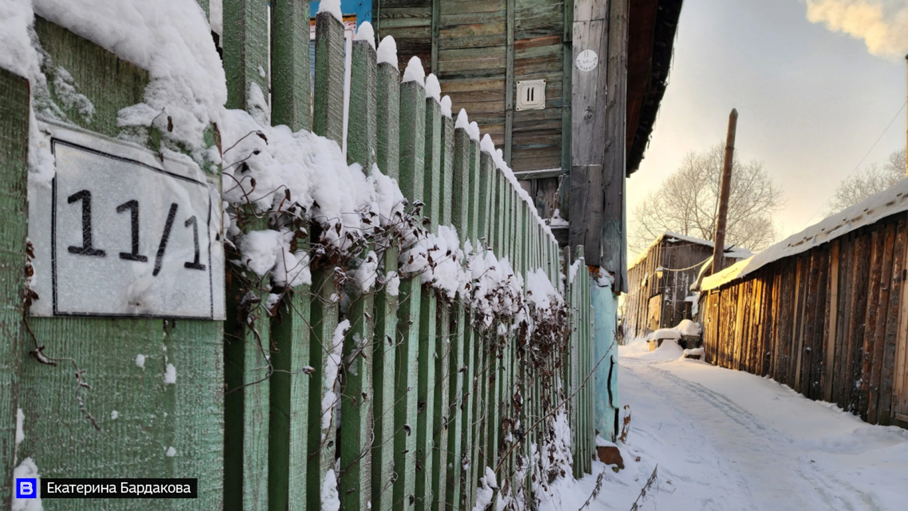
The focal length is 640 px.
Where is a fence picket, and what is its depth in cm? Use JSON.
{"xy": [324, 274], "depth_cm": 118.4}
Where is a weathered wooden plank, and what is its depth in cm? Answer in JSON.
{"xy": [443, 339], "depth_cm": 145.9}
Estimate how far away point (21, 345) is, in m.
0.973
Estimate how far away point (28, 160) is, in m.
0.976
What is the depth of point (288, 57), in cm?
114.9
